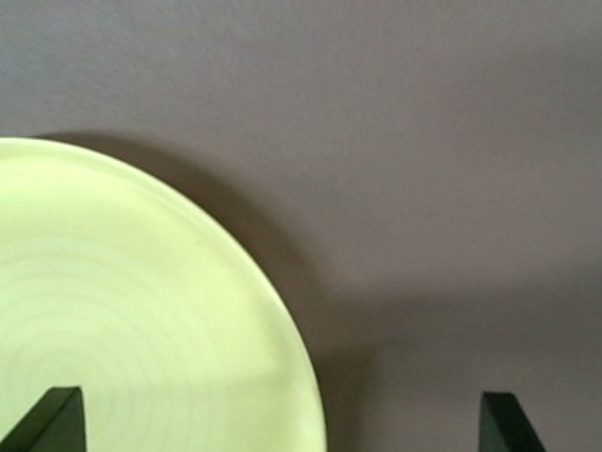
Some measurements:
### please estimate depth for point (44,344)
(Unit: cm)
23.0cm

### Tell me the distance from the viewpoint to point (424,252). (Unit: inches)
8.1in

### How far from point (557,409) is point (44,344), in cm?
16.6cm

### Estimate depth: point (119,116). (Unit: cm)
21.2cm

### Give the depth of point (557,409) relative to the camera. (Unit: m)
0.210m

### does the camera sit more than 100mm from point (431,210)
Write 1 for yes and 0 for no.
1

